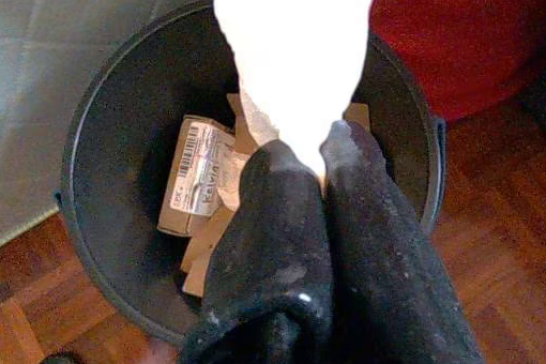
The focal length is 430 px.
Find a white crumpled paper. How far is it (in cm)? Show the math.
Position in the image: (296, 32)
Edges: (225, 37), (364, 58)
Apparent size = √((364 − 225)² + (58 − 37)²) = 141 px
Real size ≈ 3.1 cm
Distance = focal length × real size / apparent size = 430 × 3.1 / 141 = 9.5 cm
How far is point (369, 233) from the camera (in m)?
0.061
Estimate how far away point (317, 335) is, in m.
0.055
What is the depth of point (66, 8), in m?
0.358
